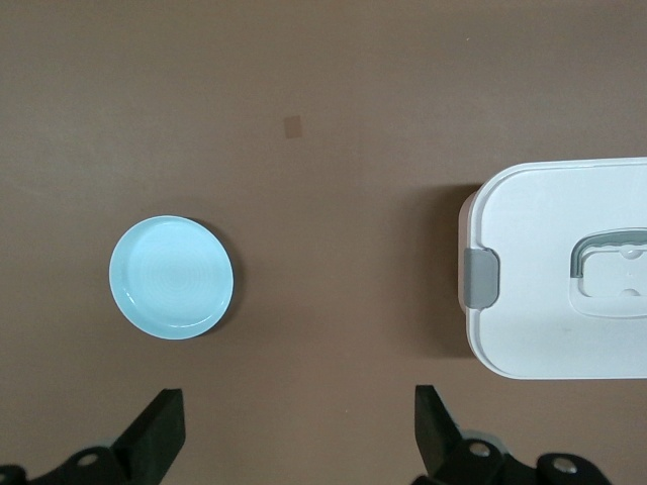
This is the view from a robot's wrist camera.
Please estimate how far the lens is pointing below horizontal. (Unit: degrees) about 82°
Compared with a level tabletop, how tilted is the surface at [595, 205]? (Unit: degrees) about 3°
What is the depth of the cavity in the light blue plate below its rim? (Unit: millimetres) about 13 millimeters
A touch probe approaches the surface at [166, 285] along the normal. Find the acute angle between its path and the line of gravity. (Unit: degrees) about 2°
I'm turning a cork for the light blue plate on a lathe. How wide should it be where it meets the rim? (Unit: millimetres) about 170 millimeters
